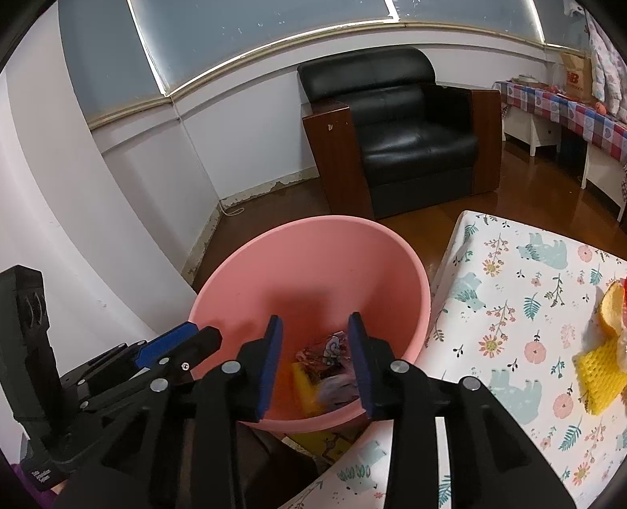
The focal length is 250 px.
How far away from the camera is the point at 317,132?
0.83 meters

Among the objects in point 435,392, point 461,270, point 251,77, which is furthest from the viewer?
point 251,77

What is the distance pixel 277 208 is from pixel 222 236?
40.1 centimetres

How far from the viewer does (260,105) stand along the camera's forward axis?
4.474 ft

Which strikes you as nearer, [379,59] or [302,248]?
[302,248]

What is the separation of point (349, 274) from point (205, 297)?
170 mm

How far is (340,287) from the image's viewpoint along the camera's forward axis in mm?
320

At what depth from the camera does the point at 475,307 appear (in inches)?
6.89

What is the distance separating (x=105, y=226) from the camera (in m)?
0.53

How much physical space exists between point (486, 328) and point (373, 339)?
136mm

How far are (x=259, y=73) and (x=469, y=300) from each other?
160.5cm

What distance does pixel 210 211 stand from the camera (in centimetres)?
162.8

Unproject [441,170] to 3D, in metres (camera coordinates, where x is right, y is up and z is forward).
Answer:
(0.545, 0.362, 0.902)

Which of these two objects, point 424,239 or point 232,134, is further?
point 232,134

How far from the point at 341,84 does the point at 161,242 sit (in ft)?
4.21

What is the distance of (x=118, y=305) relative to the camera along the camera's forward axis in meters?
0.56

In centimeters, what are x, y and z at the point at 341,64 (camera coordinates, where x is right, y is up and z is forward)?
(16.1, 108.5, 108.6)

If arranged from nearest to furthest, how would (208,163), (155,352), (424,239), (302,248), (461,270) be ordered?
(155,352) < (461,270) < (302,248) < (424,239) < (208,163)

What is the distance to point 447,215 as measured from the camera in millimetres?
1003

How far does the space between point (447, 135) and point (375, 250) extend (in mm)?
969

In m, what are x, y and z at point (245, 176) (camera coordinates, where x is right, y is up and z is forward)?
(-0.498, 0.574, 1.704)

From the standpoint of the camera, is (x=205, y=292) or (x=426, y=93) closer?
(x=205, y=292)

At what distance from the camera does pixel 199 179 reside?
5.048 feet
